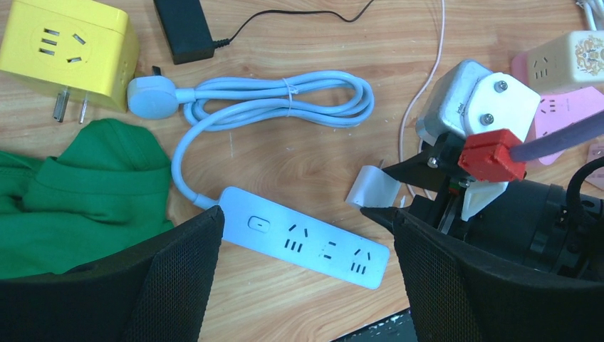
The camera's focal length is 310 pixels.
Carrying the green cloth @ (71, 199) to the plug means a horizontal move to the right in the frame.
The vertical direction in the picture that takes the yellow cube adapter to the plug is down.
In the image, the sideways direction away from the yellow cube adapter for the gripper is right.
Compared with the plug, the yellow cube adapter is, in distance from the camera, closer.
